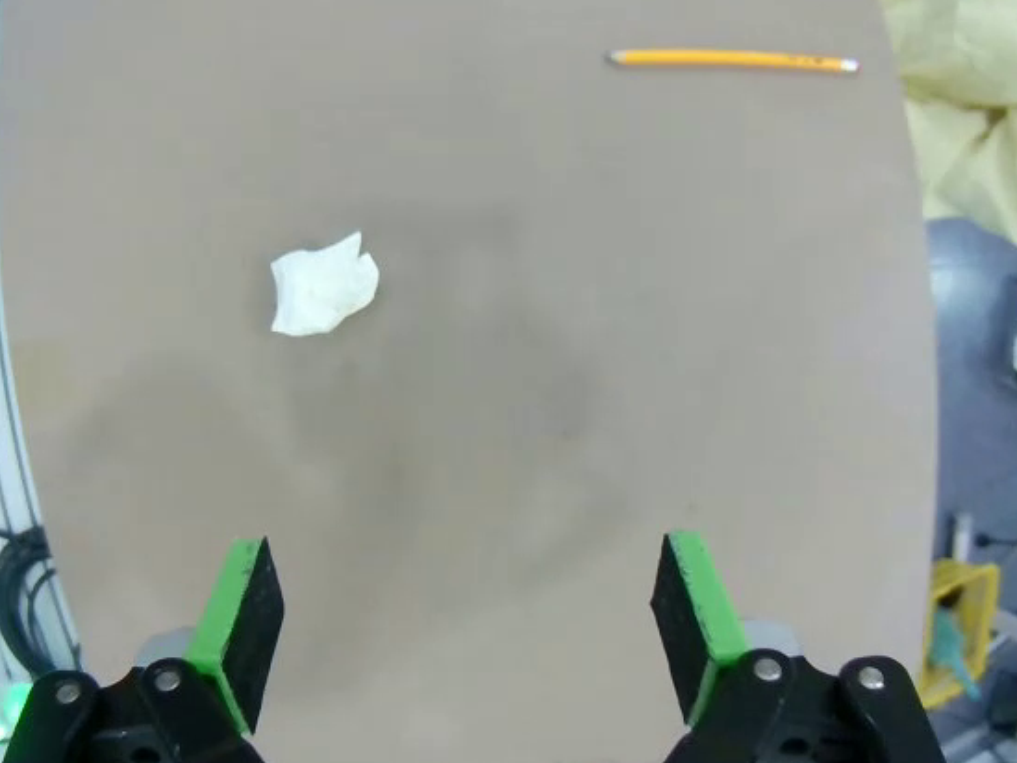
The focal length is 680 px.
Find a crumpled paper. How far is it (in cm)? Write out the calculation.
Location: (323, 287)
Edges: (276, 302), (379, 271)
Span in the image = √((379 - 276)² + (302 - 271)²) = 108 px
Physical span ≈ 5.5 cm
Depth = focal length × physical span / span in the image = 680 × 5.5 / 108 = 34.6 cm
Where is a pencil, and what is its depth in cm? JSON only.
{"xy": [734, 60], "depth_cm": 35.9}
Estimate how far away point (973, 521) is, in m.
1.472
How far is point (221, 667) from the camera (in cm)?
9.2
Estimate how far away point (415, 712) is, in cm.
37.6
